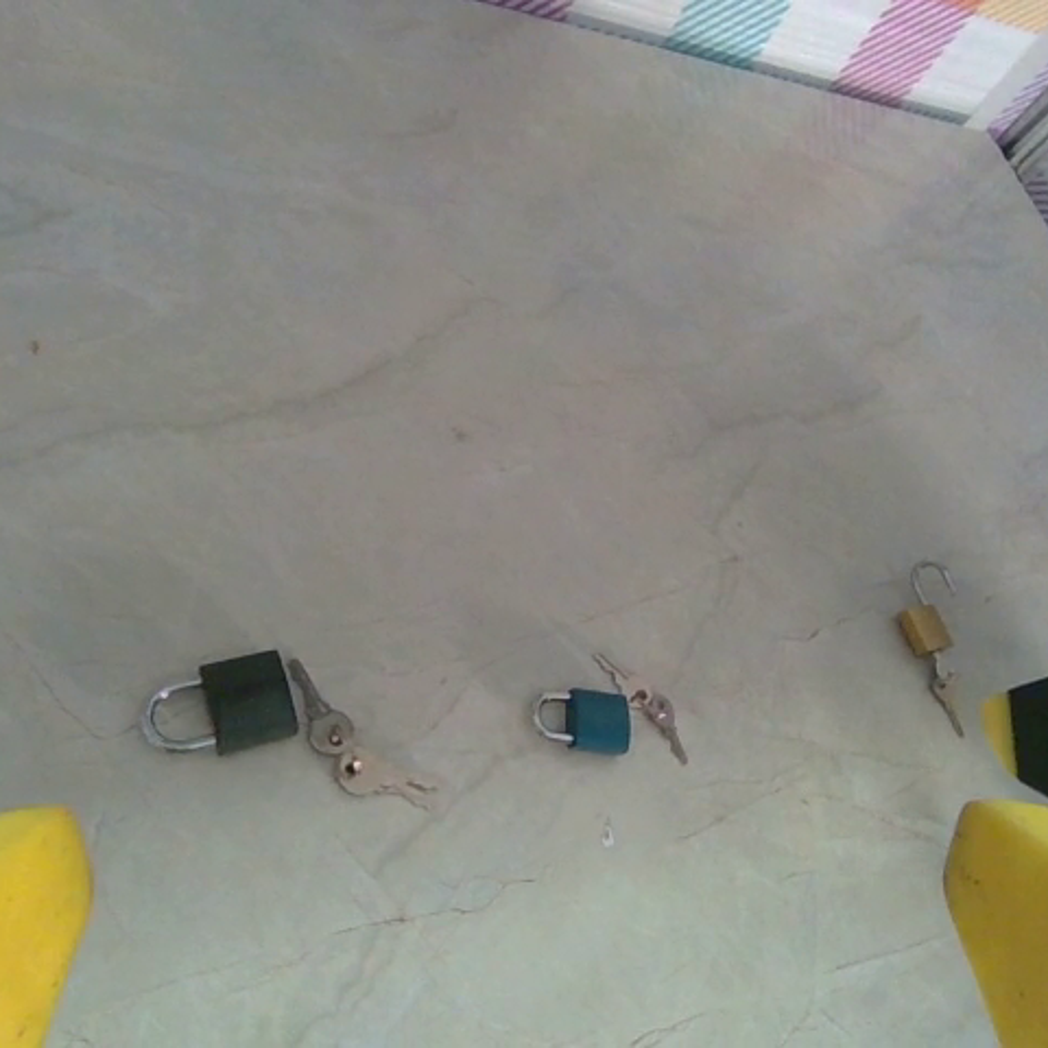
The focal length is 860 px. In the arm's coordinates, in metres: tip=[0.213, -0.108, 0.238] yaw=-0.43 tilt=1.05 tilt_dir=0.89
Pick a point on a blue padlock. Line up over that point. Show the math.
Blue padlock: at (588, 723)
Going straight down, the gripper lands at: (242, 977)
Offset right in the image ≈ 0.120 m
Offset up in the image ≈ 0.093 m
Image right, in the arm's axes = (cos(yaw), sin(yaw)) = (cos(-0.43), sin(-0.43)) = (0.909, -0.417)
Image up, in the arm's axes = (-sin(yaw), cos(yaw)) = (0.417, 0.909)
Move = offset right × image right + offset up × image up = 0.120 × (0.909, -0.417) + 0.093 × (0.417, 0.909) = (0.148, 0.034) m
Target = tip + move = (0.213, -0.108) + (0.148, 0.034) = (0.361, -0.074) m
Distance to move = √(0.148² + 0.034²) = 0.152 m
Lined up before the move (within 0.02 m)? 0.152 ≥ 0.02, so no
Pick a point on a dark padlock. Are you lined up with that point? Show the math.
Dark padlock: at (243, 704)
Going straight down, the gripper lands at: (242, 977)
Offset right in the image ≈ -0.013 m
Offset up in the image ≈ 0.084 m
Image right, in the arm's axes = (cos(yaw), sin(yaw)) = (cos(-0.43), sin(-0.43)) = (0.909, -0.417)
Image up, in the arm's axes = (-sin(yaw), cos(yaw)) = (0.417, 0.909)
Move = offset right × image right + offset up × image up = -0.013 × (0.909, -0.417) + 0.084 × (0.417, 0.909) = (0.023, 0.082) m
Target = tip + move = (0.213, -0.108) + (0.023, 0.082) = (0.236, -0.026) m
Distance to move = √(0.023² + 0.082²) = 0.085 m
Lined up (within 0.02 m)? 0.085 ≥ 0.02, so no
